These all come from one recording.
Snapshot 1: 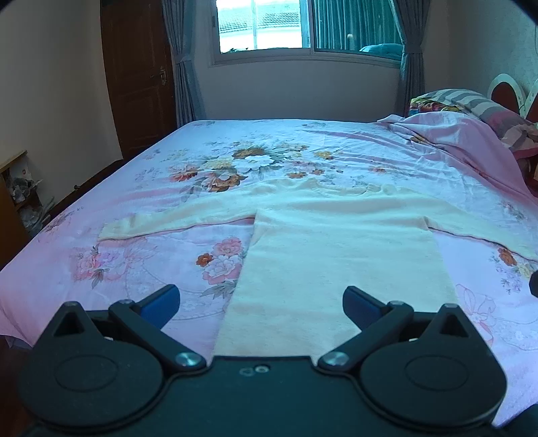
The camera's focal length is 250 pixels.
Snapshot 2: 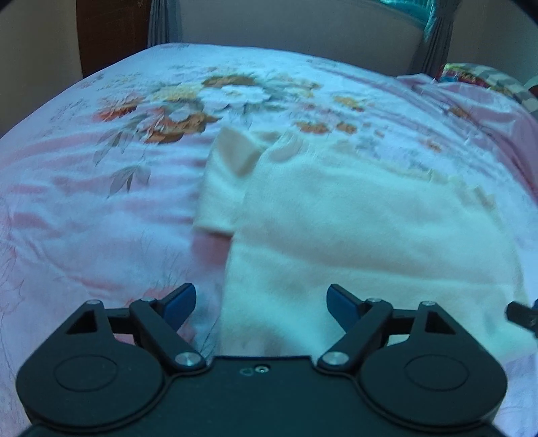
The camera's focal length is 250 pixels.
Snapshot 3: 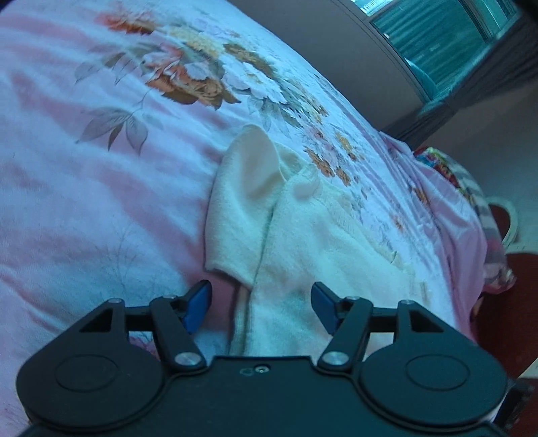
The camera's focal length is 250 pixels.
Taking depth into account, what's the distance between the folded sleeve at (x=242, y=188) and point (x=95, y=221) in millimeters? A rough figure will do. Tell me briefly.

About 109 mm, straight-line.

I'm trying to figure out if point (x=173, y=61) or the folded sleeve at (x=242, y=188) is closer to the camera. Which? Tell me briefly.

The folded sleeve at (x=242, y=188) is the nearer one.

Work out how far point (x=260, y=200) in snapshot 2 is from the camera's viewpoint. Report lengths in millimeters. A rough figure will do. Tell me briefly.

Around 220 mm.

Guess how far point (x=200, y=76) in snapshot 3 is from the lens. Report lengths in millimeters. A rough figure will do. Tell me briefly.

It's about 256 mm away.

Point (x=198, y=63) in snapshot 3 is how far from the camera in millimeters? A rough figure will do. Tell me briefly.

268 mm from the camera.

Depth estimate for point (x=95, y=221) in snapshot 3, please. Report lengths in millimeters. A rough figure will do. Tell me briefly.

I'd estimate 119 mm.

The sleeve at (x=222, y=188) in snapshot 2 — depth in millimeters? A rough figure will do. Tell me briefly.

The depth is 229 mm.

